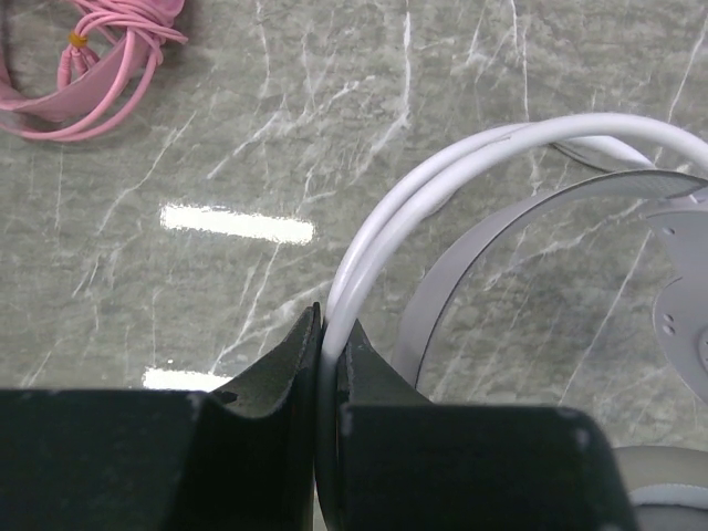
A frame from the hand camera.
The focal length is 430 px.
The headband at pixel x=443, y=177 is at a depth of 11.9 cm.
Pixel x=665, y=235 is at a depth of 16.2 cm.
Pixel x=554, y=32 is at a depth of 39.2 cm.
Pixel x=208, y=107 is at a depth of 36.9 cm.
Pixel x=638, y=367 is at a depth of 39.5 cm.
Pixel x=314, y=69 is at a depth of 37.6 cm.
